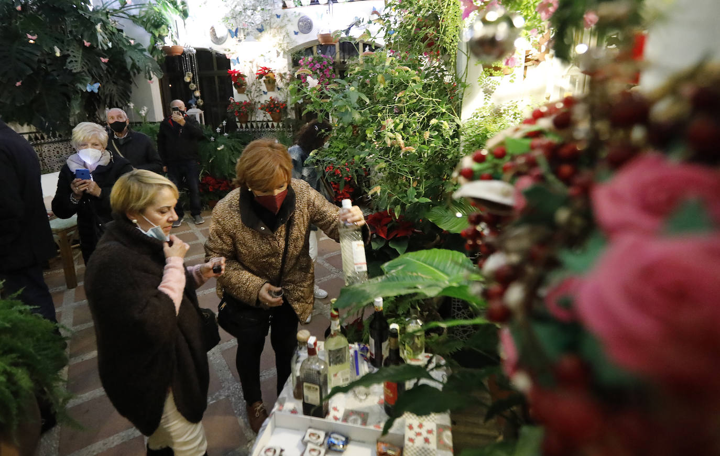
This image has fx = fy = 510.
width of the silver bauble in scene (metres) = 0.08
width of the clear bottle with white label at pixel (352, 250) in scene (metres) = 0.10
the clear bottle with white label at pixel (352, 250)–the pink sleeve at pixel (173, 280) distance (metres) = 0.65
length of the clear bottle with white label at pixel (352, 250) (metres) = 0.32
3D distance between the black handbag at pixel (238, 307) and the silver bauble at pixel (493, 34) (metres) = 1.69
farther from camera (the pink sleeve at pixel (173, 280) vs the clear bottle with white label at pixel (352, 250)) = clear bottle with white label
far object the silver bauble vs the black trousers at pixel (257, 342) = black trousers
